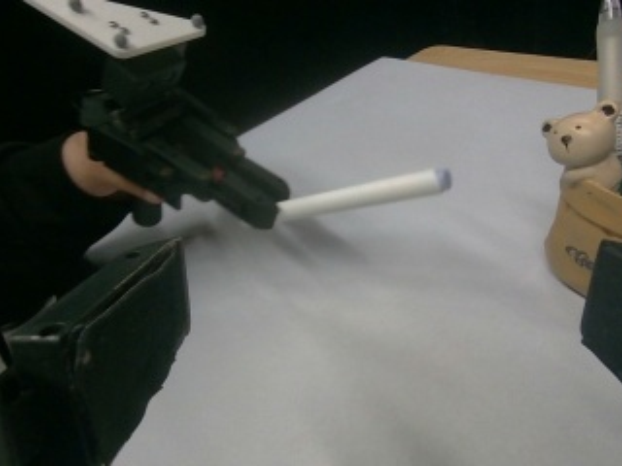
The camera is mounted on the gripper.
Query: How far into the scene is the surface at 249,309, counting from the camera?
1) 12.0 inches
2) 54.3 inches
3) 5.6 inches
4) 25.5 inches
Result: 1)
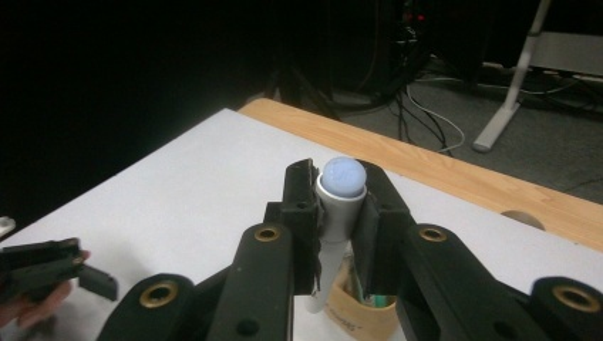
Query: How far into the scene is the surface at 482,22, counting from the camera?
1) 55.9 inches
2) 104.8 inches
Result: 1)
